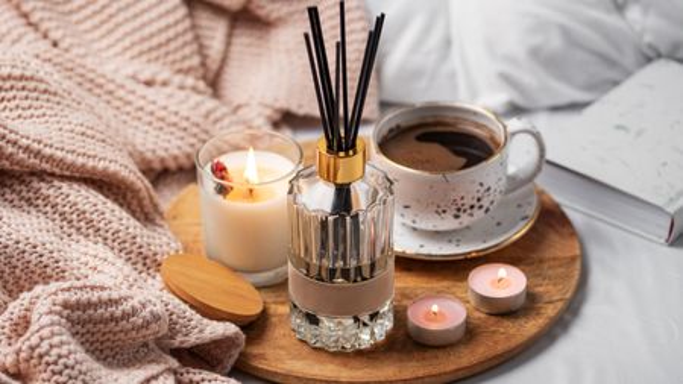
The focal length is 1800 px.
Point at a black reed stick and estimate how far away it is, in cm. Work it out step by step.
Pixel: (322, 67)
Edges: (313, 6), (333, 149)
Apparent size = sqrt((333 - 313)^2 + (149 - 6)^2) = 144 px
Physical size ≈ 8.8 cm
Depth = focal length * physical size / apparent size = 1800 * 8.8 / 144 = 110.0 cm
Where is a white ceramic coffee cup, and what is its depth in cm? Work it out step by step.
Pixel: (457, 184)
Edges: (390, 178), (544, 157)
Apparent size = sqrt((544 - 390)^2 + (178 - 157)^2) = 155 px
Physical size ≈ 10.7 cm
Depth = focal length * physical size / apparent size = 1800 * 10.7 / 155 = 124.3 cm
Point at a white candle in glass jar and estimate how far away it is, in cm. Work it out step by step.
Pixel: (248, 213)
Edges: (243, 273), (254, 151)
Apparent size = sqrt((254 - 243)^2 + (273 - 151)^2) = 122 px
Physical size ≈ 8.4 cm
Depth = focal length * physical size / apparent size = 1800 * 8.4 / 122 = 123.9 cm
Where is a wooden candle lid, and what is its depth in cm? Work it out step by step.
Pixel: (211, 289)
Edges: (161, 264), (260, 313)
Apparent size = sqrt((260 - 161)^2 + (313 - 264)^2) = 110 px
Physical size ≈ 7.3 cm
Depth = focal length * physical size / apparent size = 1800 * 7.3 / 110 = 119.5 cm
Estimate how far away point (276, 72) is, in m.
1.435
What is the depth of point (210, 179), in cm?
122.3
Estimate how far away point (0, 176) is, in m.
1.216
